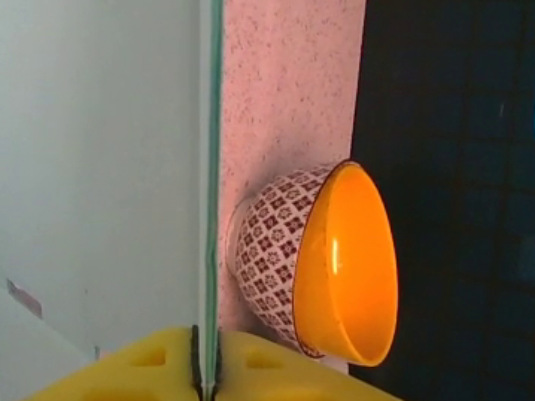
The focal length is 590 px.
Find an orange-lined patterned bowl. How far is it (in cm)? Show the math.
Location: (310, 260)
Edge pixels: (294, 173), (330, 354)
Span in pixels = √((330 − 294)² + (354 − 173)²) = 185 px
True span ≈ 9.7 cm
Depth = focal length × true span ÷ span in pixels = 590 × 9.7 ÷ 185 = 30.9 cm
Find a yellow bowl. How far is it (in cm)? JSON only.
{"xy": [346, 273], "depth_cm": 36.8}
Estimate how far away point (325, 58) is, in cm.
45.0
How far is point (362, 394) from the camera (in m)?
0.07
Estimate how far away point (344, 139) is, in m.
0.50
